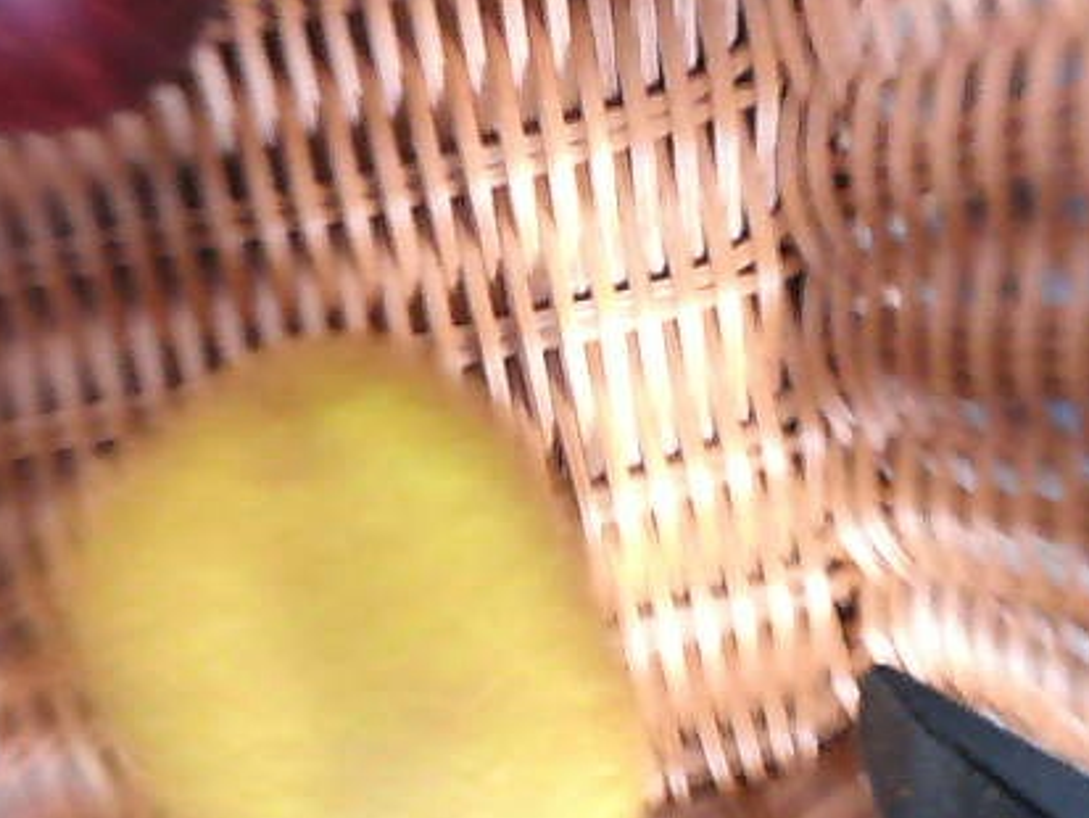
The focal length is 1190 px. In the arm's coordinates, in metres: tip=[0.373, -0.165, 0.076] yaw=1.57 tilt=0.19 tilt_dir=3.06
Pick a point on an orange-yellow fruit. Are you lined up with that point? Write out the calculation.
Orange-yellow fruit: at (359, 668)
Going straight down, the gripper lands at: (438, 706)
Gap right in the picture ≈ -0.008 m
Gap up in the picture ≈ 0.007 m
Picture right, in the arm's axes = (cos(yaw), sin(yaw)) = (cos(1.57), sin(1.57)) = (0.001, 1.000)
Picture up, in the arm's axes = (-sin(yaw), cos(yaw)) = (-1.000, 0.001)
Move = gap right · picture right + gap up · picture up = -0.008 · (0.001, 1.000) + 0.007 · (-1.000, 0.001) = (-0.007, -0.008) m
New position = tip + move = (0.373, -0.165) + (-0.007, -0.008) = (0.366, -0.173) m
Distance to move = √((-0.007)² + (-0.008)²) = 0.011 m
Lined up (within 0.02 m)? 0.011 < 0.02, so yes
